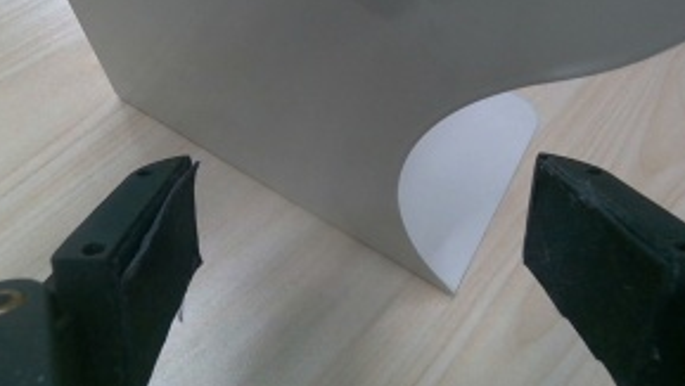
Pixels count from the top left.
Input: How far is the surface at <136, 58> from me, looking through this camera (centimeters)? Roughly is fine. Just the number.
Output: 15
Input: How far is the surface at <541, 143> away from the surface at <418, 207> (centimeters)? Roughly is fine. Just the number.
Output: 6
Input: Check which of the surface at <219, 363> and the surface at <366, 114> is farther from the camera.
Output: surface at <219, 363>
Input: does the surface at <15, 76> sit further than 30 centimeters away from the lens
(yes/no)
Output: no
Input: Give the depth of the surface at <418, 207> relative to the camera. [centimeters] Roughly is fine. Just the number.
Output: 18
Input: Give me the range from the camera to the surface at <541, 143>. [centimeters] Roughly is fine. Just the number.
Output: 19
